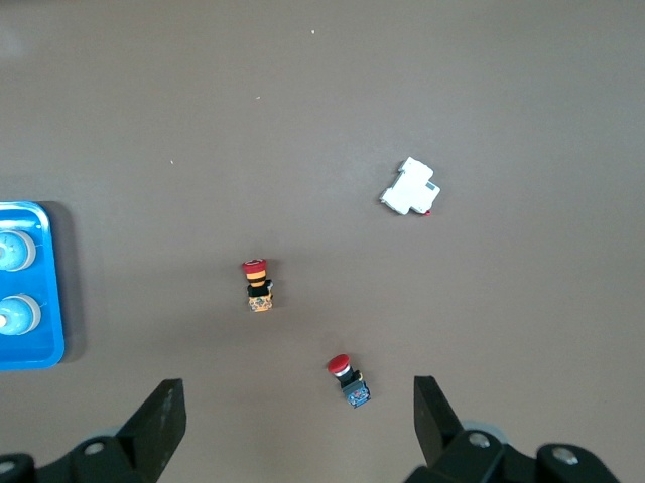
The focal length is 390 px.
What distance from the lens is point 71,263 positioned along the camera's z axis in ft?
2.048

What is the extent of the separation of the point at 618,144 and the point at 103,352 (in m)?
0.886

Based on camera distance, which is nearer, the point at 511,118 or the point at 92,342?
the point at 511,118

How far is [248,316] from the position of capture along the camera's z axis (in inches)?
24.78

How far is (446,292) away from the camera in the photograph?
623 mm

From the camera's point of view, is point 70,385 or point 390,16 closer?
point 390,16

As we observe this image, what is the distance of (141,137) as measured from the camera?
60.1 centimetres

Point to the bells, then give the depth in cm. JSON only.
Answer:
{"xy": [14, 251], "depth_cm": 58.6}

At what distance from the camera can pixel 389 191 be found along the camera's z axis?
1.886 feet

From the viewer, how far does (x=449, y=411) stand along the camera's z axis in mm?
121

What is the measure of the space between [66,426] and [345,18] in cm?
80.3

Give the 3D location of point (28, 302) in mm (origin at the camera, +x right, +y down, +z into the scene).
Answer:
(-469, 94, 612)

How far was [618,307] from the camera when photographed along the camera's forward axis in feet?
2.046

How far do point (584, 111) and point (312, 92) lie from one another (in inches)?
16.38

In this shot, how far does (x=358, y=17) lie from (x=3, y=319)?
2.321 feet

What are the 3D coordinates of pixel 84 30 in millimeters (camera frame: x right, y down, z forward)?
(-365, -323, 586)

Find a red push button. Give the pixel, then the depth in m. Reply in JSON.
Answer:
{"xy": [347, 378], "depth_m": 0.613}

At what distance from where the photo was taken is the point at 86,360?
0.641 meters
